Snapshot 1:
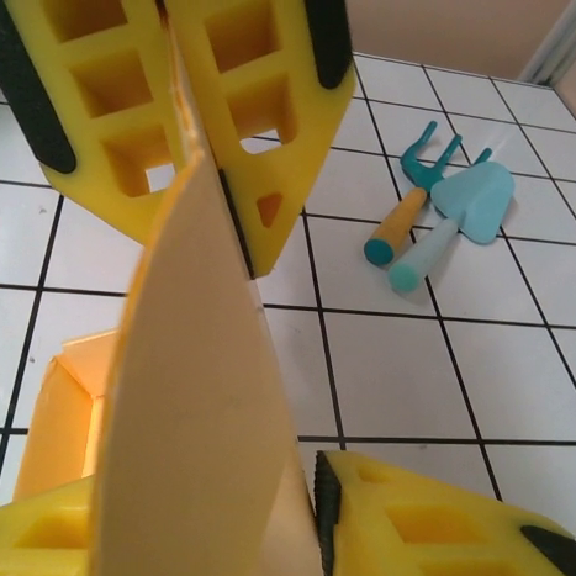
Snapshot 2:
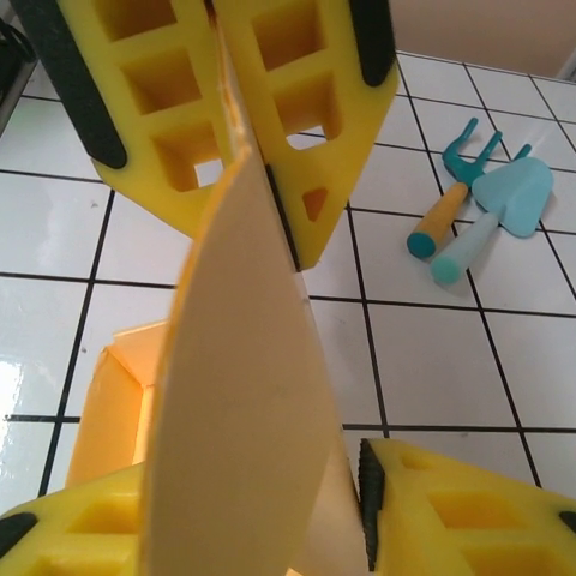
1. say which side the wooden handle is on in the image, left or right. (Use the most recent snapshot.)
Right
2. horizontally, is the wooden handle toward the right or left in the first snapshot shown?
Right
